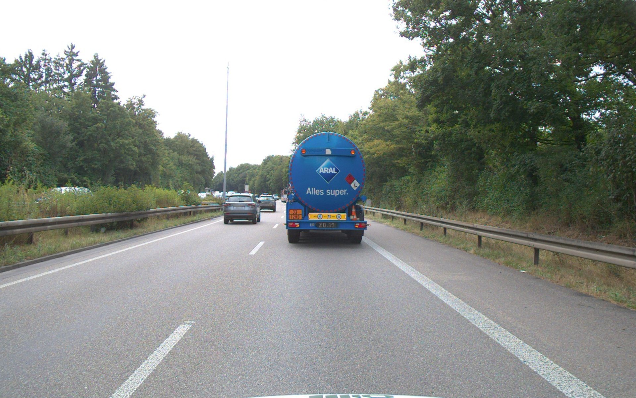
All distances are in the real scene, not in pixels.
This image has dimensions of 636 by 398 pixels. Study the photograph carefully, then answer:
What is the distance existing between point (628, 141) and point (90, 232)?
1636cm

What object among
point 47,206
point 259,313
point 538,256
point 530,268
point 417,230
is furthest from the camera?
point 417,230

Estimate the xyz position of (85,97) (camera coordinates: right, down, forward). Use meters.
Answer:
(-29.03, -11.49, 65.42)

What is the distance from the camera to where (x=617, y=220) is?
15.1 metres

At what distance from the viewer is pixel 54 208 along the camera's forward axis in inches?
620

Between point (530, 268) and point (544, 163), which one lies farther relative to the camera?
point (544, 163)

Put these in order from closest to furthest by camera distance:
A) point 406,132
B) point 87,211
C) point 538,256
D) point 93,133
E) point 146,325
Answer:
1. point 146,325
2. point 538,256
3. point 87,211
4. point 406,132
5. point 93,133

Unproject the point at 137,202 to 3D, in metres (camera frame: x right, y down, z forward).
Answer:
(-7.29, 0.25, 20.98)

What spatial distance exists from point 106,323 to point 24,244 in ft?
27.6

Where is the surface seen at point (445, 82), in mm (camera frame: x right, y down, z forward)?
(5051, -4474, 22108)

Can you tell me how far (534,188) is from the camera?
2116 centimetres

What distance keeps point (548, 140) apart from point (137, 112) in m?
67.7

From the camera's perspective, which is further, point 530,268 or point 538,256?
point 538,256

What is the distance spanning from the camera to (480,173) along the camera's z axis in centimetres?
2914

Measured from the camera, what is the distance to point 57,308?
7.15 m

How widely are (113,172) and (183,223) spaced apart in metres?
46.7

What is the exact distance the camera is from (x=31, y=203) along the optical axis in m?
13.6

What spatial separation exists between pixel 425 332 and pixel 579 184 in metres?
14.2

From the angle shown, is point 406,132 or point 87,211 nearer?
point 87,211

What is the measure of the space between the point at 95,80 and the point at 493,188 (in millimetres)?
69169

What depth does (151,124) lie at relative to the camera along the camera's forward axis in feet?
257

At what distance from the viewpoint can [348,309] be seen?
24.0ft

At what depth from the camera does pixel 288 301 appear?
25.6ft
